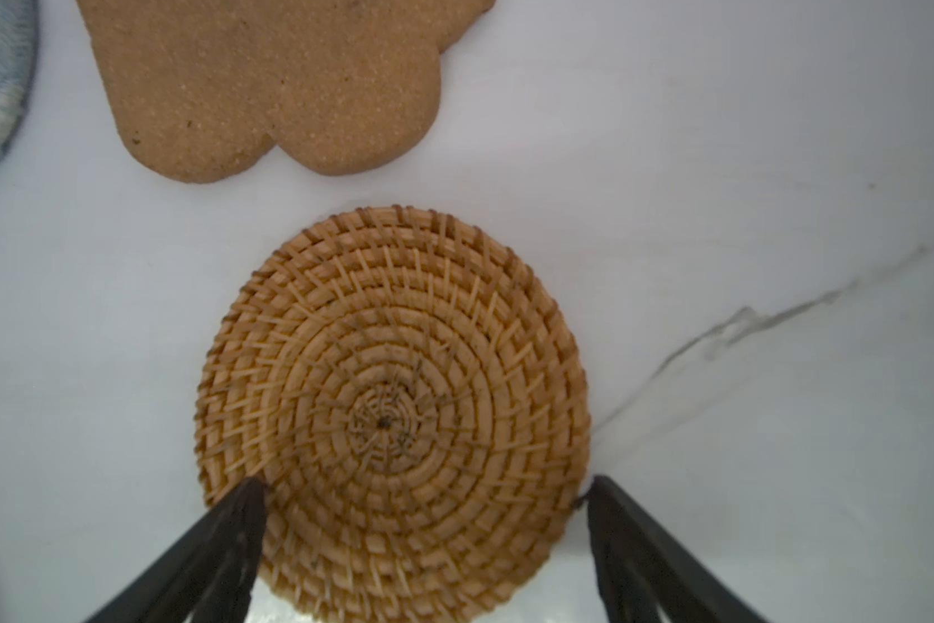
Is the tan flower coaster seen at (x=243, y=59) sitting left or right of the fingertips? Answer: left
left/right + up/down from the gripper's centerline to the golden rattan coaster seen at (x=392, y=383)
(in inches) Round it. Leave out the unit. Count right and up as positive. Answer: +0, +1
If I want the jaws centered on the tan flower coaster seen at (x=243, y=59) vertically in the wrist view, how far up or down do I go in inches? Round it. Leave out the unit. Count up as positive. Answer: +4
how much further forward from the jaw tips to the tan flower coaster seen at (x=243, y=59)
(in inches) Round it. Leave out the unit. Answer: 2
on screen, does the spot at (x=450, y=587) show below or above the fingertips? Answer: below
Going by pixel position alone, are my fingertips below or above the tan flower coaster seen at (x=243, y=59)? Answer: below
